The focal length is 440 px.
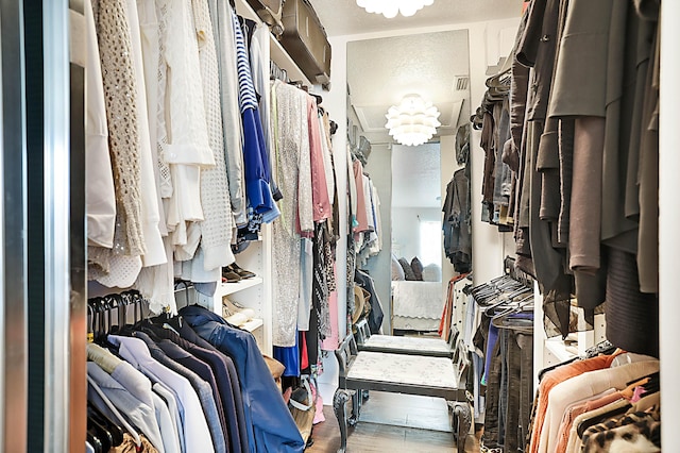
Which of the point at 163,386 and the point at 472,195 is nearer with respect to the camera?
the point at 163,386

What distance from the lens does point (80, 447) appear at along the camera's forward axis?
1.91ft

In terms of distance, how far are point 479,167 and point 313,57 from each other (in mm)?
1145

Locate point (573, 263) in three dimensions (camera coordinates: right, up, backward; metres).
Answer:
(0.33, -0.05, -0.63)

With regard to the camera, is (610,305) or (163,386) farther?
(163,386)

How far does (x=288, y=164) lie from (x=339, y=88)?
1196 millimetres

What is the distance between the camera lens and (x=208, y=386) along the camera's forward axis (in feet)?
3.67

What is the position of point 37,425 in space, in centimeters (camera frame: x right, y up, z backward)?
(-38, -25, -55)

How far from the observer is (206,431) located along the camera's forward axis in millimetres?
1064

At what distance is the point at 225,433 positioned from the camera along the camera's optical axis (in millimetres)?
1156

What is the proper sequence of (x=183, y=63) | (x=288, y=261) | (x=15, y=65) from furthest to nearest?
(x=288, y=261), (x=183, y=63), (x=15, y=65)

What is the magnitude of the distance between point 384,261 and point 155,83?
6.61 ft

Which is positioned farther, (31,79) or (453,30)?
(453,30)

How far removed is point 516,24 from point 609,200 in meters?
2.38

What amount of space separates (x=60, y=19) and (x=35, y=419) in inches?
19.8

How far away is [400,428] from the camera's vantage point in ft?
7.91

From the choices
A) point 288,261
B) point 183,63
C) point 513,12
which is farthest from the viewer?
point 513,12

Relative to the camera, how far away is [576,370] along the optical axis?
101cm

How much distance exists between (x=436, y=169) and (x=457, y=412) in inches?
54.8

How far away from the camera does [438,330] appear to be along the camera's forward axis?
2.68 meters

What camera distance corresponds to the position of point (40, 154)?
0.56m

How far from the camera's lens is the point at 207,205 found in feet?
3.68

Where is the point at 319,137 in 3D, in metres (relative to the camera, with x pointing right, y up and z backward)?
(-0.09, 0.40, -2.01)
